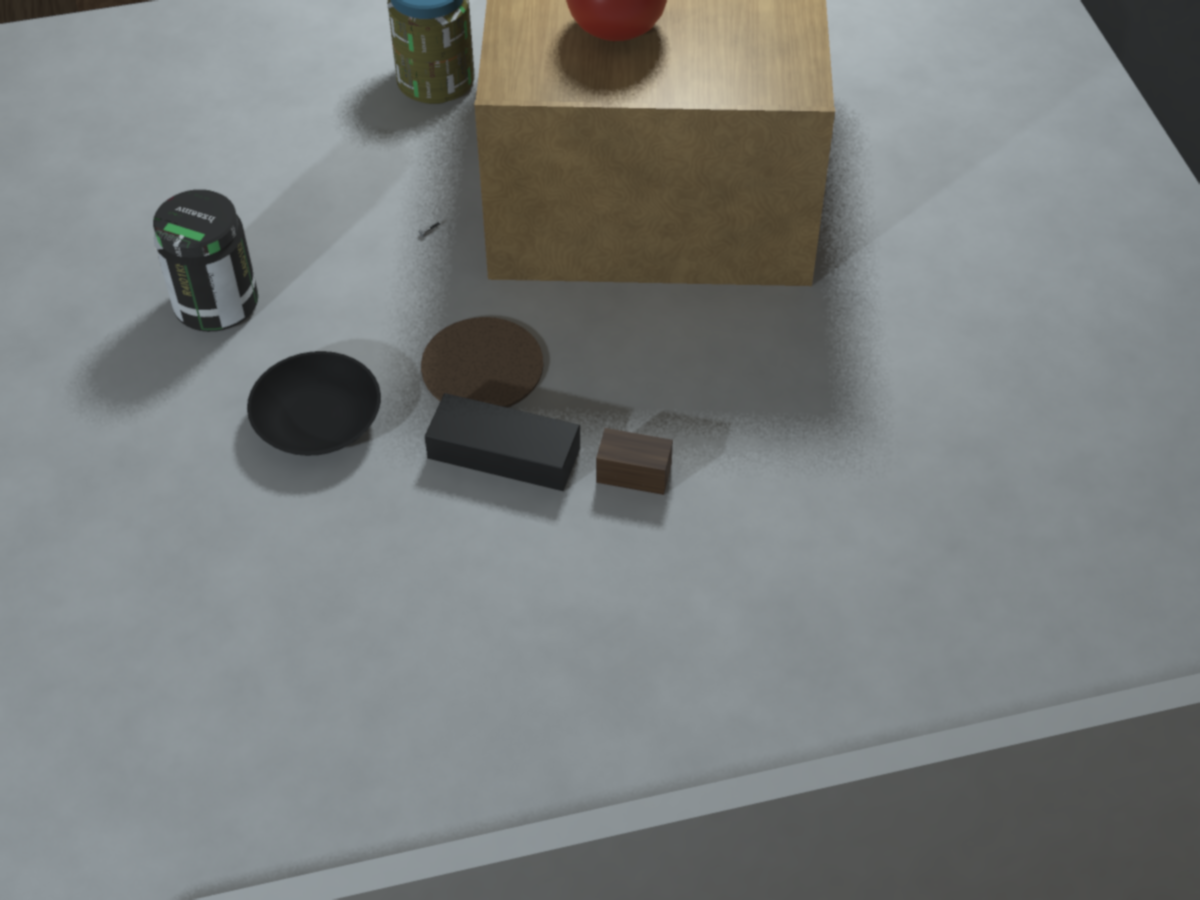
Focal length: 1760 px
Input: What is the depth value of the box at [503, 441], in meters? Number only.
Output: 1.39
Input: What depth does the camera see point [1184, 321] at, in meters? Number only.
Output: 1.51
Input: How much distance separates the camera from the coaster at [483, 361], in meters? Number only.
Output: 1.48
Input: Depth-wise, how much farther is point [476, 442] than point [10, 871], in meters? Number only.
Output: 0.19
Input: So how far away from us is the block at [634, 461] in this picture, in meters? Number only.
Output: 1.38
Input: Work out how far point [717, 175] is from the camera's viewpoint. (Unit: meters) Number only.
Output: 1.44
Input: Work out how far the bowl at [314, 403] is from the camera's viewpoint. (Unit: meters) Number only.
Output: 1.45
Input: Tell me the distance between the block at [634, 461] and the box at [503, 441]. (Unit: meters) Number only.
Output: 0.11
